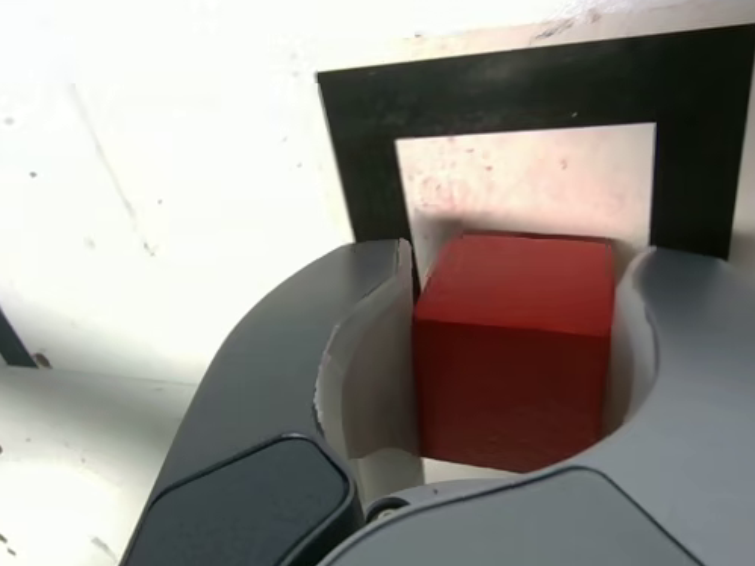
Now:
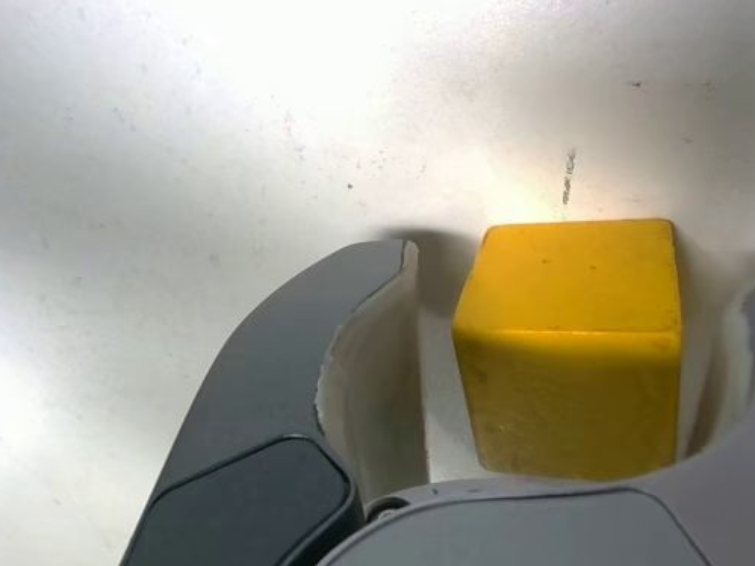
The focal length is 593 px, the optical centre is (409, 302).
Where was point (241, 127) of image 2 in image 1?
hidden
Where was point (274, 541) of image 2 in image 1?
on the gripper
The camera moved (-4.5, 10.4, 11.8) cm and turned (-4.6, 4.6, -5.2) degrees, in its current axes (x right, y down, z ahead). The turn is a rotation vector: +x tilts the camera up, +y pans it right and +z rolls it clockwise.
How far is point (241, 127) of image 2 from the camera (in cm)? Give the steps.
Match in image 1: hidden, so can't triangulate
Estimated depth ≈ 14.4 cm
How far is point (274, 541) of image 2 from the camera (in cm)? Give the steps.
Match in image 1: it moves with the camera, so can't triangulate
Estimated depth ≈ 6.3 cm
